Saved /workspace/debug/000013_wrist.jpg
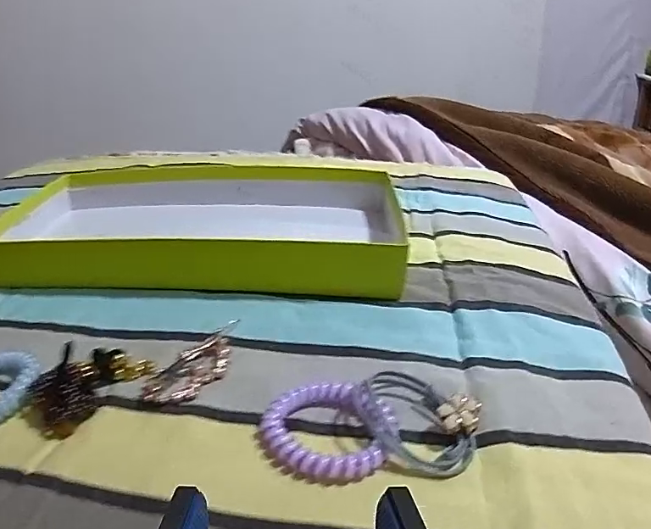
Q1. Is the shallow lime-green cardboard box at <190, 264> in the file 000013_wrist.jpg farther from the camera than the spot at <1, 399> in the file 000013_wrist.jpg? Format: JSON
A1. {"value": true}

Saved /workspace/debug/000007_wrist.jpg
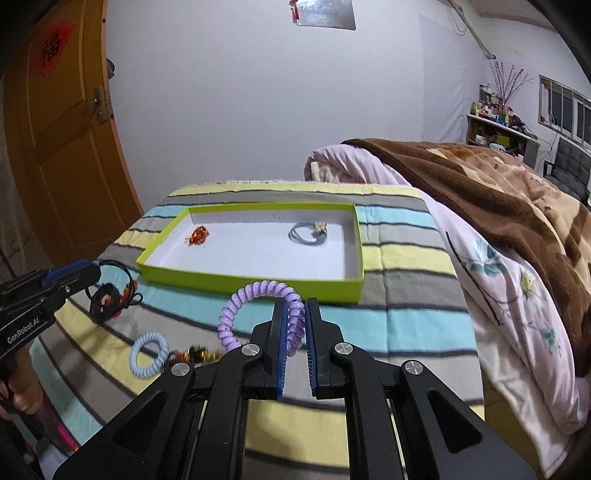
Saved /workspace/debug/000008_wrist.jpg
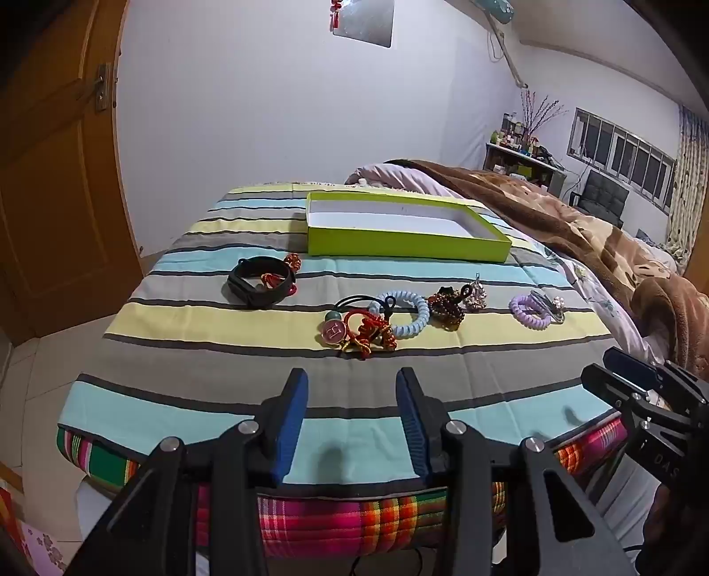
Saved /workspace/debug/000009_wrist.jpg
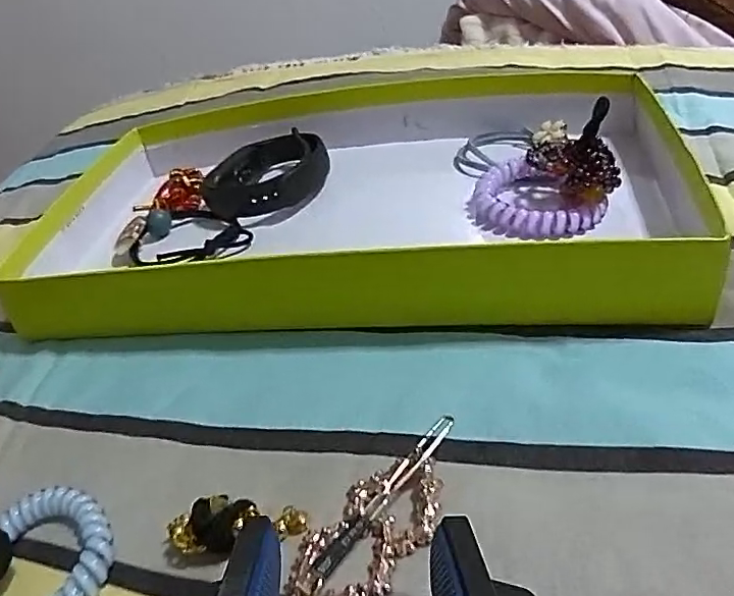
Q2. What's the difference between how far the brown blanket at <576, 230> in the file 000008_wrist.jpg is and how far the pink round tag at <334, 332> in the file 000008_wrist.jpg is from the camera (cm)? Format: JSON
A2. {"value_cm": 43.5}

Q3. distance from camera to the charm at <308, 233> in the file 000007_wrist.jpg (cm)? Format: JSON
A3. {"value_cm": 31.4}

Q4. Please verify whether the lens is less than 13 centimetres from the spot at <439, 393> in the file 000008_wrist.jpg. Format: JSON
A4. {"value": false}

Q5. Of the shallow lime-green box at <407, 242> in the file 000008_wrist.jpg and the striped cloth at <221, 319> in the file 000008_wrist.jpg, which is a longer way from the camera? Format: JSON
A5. {"value": "shallow lime-green box"}

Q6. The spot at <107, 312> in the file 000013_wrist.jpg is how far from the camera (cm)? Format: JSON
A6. {"value_cm": 27.2}

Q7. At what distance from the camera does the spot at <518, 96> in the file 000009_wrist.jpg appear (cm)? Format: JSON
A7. {"value_cm": 29.4}

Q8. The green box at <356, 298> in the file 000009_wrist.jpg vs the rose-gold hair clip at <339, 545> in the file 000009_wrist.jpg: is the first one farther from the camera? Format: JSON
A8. {"value": true}

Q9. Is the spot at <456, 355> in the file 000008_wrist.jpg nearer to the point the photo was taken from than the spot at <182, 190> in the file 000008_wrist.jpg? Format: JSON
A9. {"value": true}

